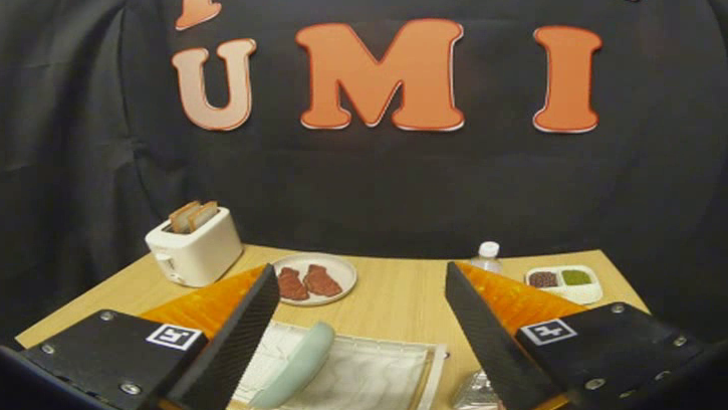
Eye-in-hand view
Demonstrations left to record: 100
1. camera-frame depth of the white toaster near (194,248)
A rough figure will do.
It's 574 millimeters away.
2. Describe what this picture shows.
A two-fingered gripper reaches over a table holding a toaster, a plate of food, a bottle and a divided dish, with large letters on a black cloth behind.
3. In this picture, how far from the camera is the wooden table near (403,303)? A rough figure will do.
The camera is 622 millimeters from the wooden table near (403,303).
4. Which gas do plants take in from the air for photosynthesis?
Carbon dioxide
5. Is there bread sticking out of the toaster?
Yes, there is.
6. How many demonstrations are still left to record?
There are 100 demonstrations left to record.
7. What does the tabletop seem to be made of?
Light-colored wood
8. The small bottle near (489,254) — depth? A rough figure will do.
Depth: 502 millimeters.
